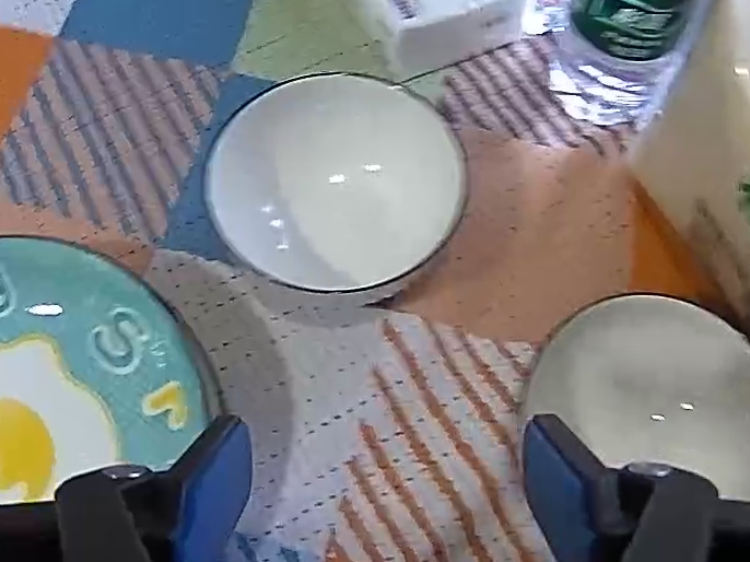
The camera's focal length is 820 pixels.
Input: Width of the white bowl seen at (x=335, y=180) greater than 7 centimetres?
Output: Yes
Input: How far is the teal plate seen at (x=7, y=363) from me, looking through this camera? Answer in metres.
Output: It's about 0.351 metres away.
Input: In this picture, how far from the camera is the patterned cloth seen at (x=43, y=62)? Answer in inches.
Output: About 18.5 inches from the camera.
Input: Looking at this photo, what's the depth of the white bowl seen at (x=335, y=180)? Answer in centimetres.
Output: Roughly 40.9 centimetres from the viewpoint.
